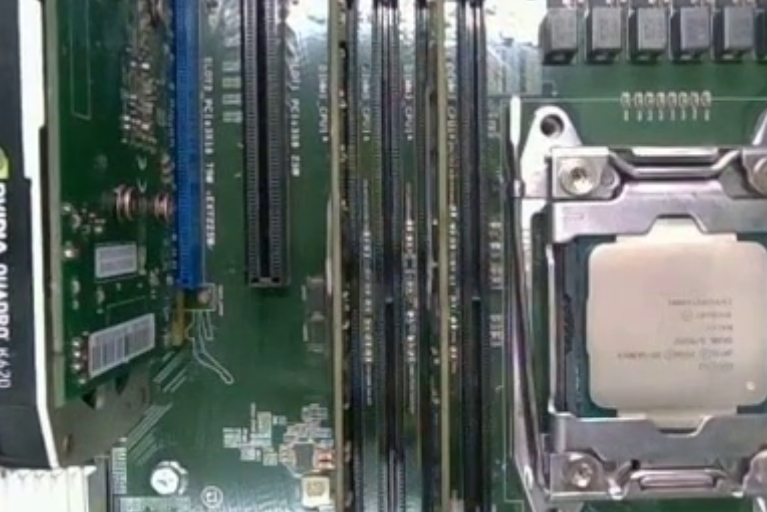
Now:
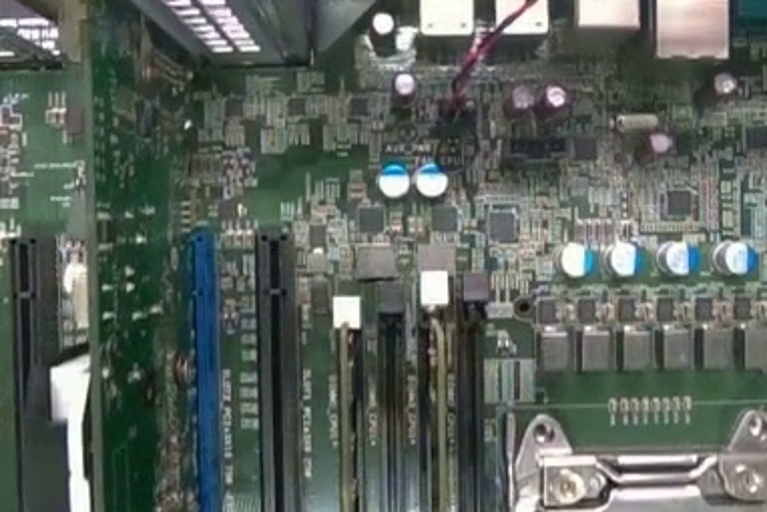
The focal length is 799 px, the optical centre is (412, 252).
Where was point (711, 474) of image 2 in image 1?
[734, 168]
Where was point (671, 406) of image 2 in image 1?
[689, 101]
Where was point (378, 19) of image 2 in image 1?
out of view
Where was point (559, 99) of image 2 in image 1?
out of view
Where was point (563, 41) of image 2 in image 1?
out of view
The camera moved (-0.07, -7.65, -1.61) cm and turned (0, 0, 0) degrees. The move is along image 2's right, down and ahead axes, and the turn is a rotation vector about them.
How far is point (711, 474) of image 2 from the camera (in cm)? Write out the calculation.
In image 1: (734, 168)
Lens distortion: small
With the camera's turn undone = (734, 168) rotated by (0, 0, 0) degrees = (734, 168)
Shift in y = 168 - 474 = -306 px
Pixels from centre = 168 - 252 = -84 px
Depth = (focal length · move down - pixels from centre · move ahead) / shift = (799 · (-7.65) - (-84) · (-1.61)) / (-306) = (-6112.35 - 135.24) / (-306) = -6247.59 / (-306) = 20.4 cm
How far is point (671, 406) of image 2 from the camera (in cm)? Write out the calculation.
In image 1: (689, 101)
Lens distortion: small
With the camera's turn undone = (689, 101) rotated by (0, 0, 0) degrees = (689, 101)
Shift in y = 101 - 406 = -305 px
Pixels from centre = 101 - 252 = -151 px
Depth = (focal length · move down - pixels from centre · move ahead) / shift = (799 · (-7.65) - (-151) · (-1.61)) / (-305) = (-6112.35 - 243.11) / (-305) = -6355.46 / (-305) = 20.8 cm
